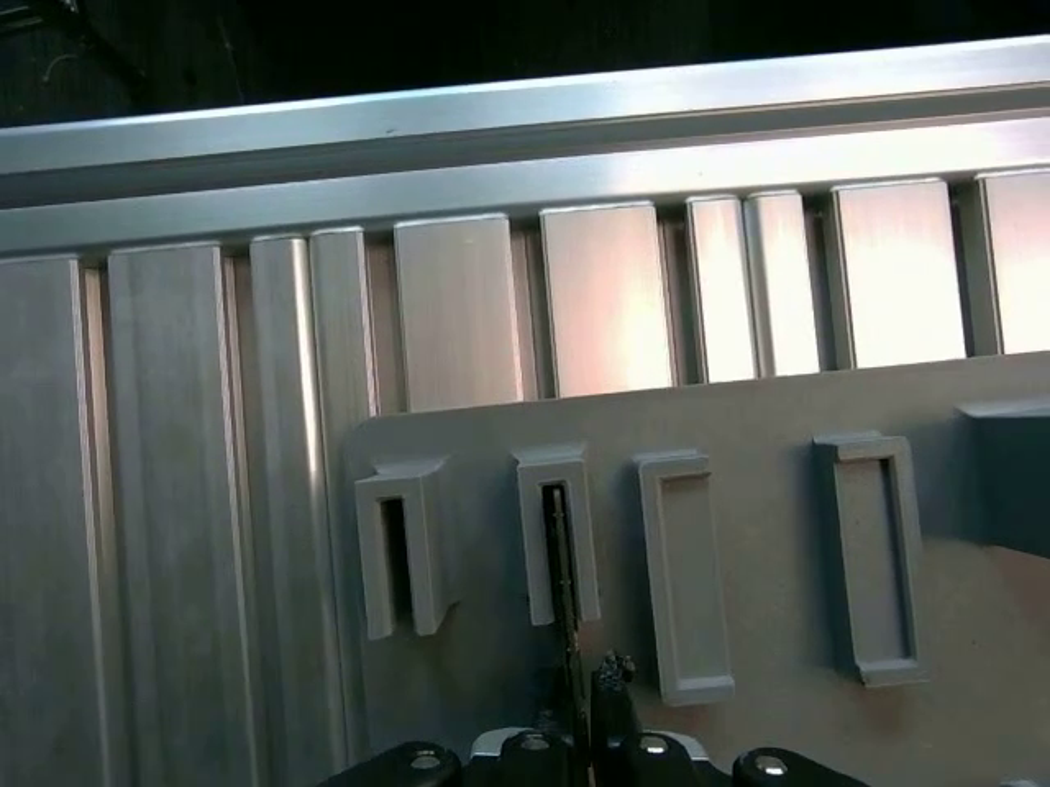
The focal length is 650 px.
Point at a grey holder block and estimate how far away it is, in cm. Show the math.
Location: (676, 476)
Edges: (671, 451), (699, 702)
Size in the image = sqrt((699 - 671)^2 + (702 - 451)^2) = 253 px
True size: about 6.0 cm
Depth = focal length * true size / size in the image = 650 * 6.0 / 253 = 15.4 cm
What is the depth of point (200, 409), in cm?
17.1
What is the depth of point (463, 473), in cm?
16.5
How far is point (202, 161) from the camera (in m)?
0.172
